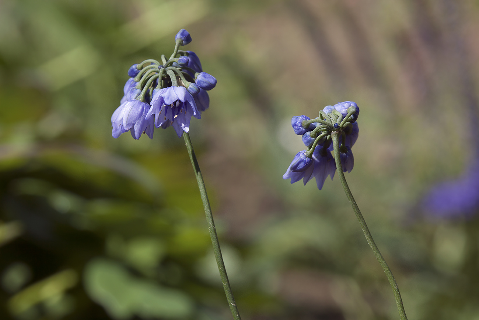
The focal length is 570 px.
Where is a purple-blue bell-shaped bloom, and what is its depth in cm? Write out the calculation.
Location: (172, 108)
Edges: (151, 98), (199, 118)
Apparent size = √((199 − 151)² + (118 − 98)²) = 52 px
True size ≈ 1.6 cm
Depth = focal length × true size ÷ apparent size = 570 × 1.6 ÷ 52 = 17.5 cm
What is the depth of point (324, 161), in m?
0.18
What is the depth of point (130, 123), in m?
0.18
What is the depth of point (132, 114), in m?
0.17
